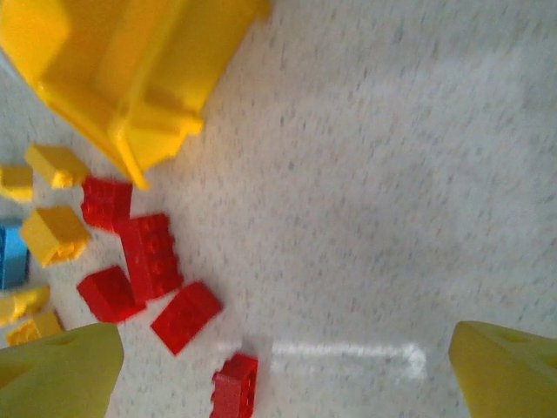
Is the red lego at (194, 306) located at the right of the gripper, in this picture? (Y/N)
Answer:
N
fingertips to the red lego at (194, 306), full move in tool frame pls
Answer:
left by 6.3 centimeters / down by 9.7 centimeters / forward by 12.1 centimeters
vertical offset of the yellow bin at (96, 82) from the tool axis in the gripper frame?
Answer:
up by 4.6 centimeters
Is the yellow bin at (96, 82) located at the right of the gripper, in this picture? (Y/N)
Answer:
N
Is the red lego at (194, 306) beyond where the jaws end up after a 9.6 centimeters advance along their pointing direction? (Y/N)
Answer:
Y
